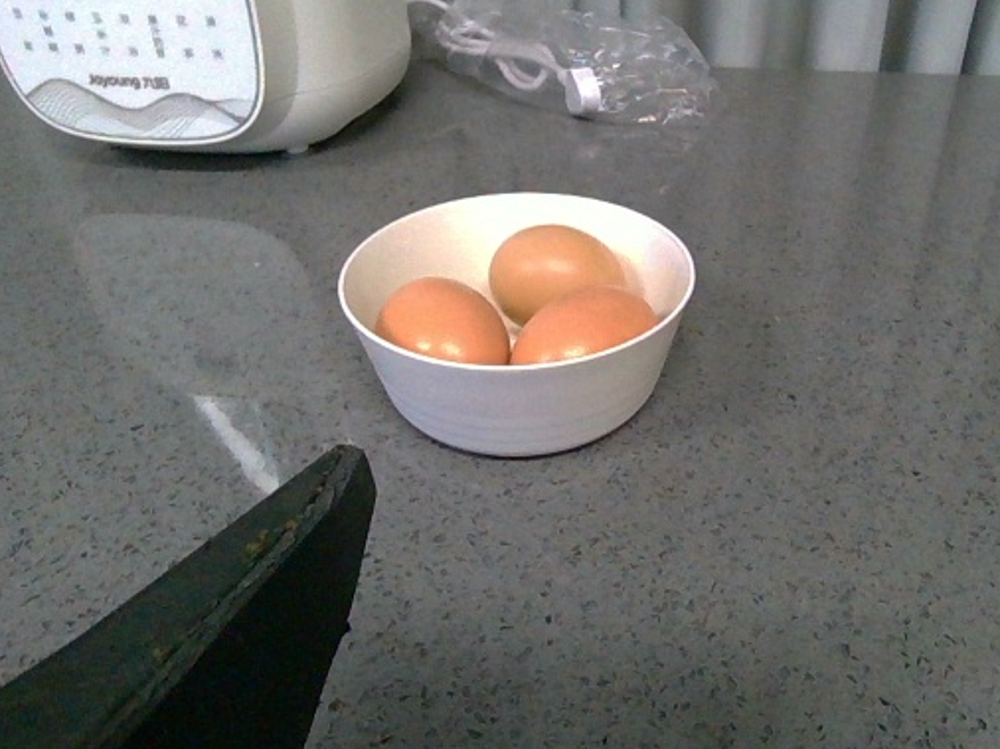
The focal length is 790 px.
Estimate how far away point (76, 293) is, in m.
0.34
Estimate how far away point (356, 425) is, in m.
0.27
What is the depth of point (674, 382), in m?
0.29
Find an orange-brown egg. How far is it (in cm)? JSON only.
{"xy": [443, 319], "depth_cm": 24.8}
